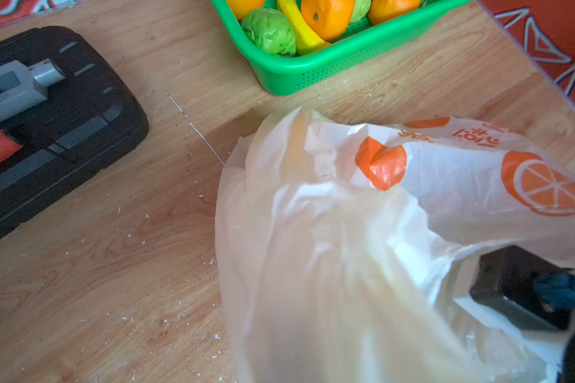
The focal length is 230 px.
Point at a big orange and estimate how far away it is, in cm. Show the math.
Location: (326, 9)
Edge pixels: (303, 17), (350, 17)
Size in the image = 350 - 303 = 47 px
Real size: about 6.6 cm
Distance = focal length * real size / size in the image = 230 * 6.6 / 47 = 32.3 cm
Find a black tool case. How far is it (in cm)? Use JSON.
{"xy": [88, 126], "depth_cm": 22.3}
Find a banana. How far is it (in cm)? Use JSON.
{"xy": [310, 43], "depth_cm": 31.5}
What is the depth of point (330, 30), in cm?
31.9
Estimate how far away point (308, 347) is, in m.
0.14
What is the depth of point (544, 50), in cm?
45.6
